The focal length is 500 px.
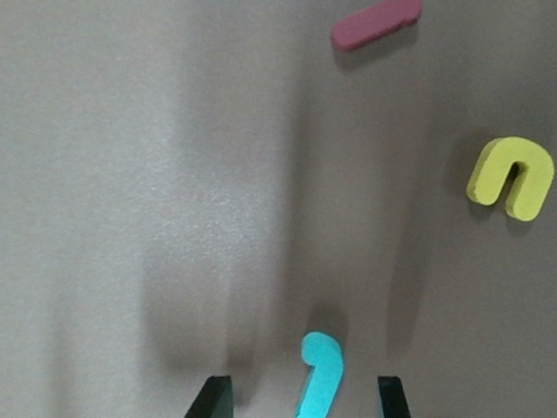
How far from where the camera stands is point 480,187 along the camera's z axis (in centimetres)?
15.2

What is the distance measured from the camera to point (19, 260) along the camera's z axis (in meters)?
0.167

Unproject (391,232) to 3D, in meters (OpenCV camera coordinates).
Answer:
(0.037, 0.008, 0.161)

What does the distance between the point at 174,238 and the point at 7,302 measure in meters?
0.057

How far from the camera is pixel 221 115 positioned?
0.160 metres

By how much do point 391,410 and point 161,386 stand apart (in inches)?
3.09

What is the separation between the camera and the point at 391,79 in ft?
0.513

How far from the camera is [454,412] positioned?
0.165m

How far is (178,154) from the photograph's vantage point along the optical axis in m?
0.162

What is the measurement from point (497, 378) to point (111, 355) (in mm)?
130

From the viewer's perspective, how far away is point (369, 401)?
0.546ft

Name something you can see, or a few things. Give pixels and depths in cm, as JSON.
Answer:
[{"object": "yellow n-shaped letter", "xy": [513, 151], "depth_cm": 15.0}, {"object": "dark pink stroke", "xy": [377, 18], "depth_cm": 15.0}]

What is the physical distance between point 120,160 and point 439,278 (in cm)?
11.0

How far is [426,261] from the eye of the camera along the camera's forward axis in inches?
6.35

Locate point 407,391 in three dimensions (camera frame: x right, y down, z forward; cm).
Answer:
(4.4, 6.3, 16.6)
